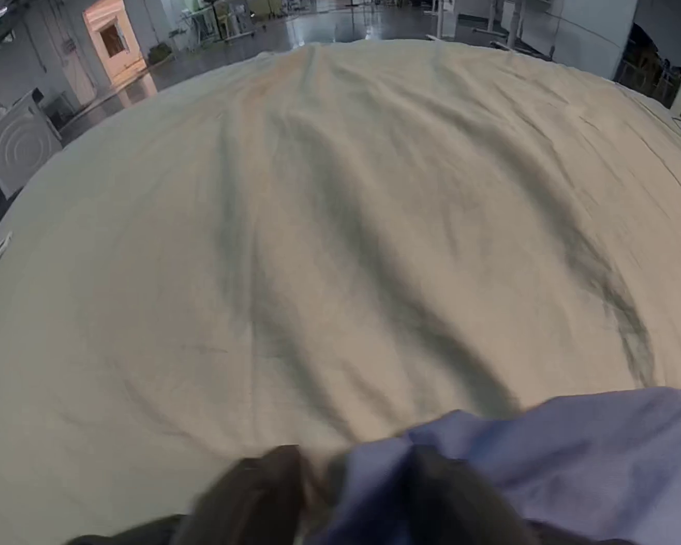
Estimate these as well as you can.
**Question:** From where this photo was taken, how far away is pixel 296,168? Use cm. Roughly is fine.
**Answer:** Its depth is about 20cm.

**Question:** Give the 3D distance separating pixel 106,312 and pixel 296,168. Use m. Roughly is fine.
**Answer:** Best guess: 0.16m.

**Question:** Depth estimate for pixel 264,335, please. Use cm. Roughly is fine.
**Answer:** Roughly 13cm from the viewpoint.

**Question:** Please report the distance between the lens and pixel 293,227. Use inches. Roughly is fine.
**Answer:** Its depth is about 6in.

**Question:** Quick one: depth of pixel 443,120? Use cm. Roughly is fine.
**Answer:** That's 23cm.

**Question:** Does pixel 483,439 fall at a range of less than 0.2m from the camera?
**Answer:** yep

